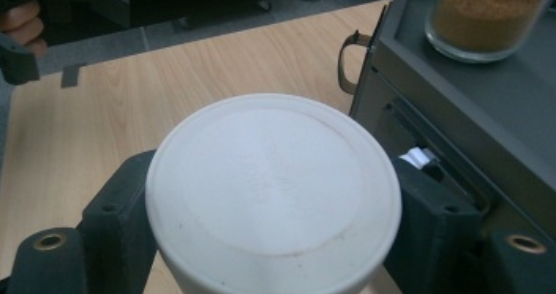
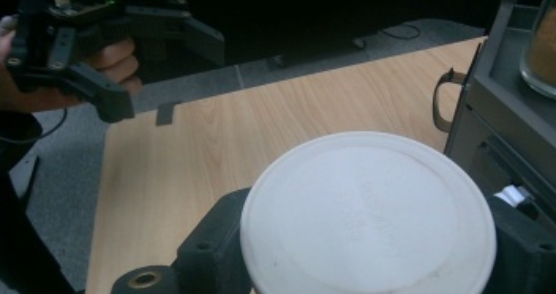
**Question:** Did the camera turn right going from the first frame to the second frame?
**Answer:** no

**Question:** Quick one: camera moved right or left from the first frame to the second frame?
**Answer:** left

